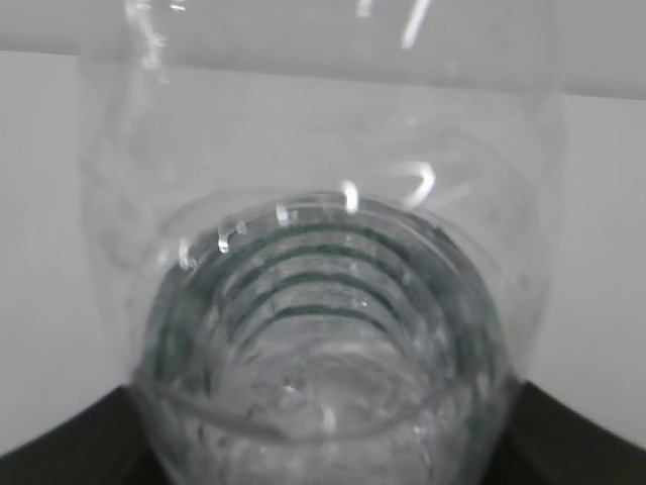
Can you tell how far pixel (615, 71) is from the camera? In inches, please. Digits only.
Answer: 14.6
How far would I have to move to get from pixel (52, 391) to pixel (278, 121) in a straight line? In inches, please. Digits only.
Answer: 8.5
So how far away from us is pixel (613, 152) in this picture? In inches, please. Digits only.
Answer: 11.8
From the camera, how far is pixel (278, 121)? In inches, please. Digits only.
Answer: 13.1
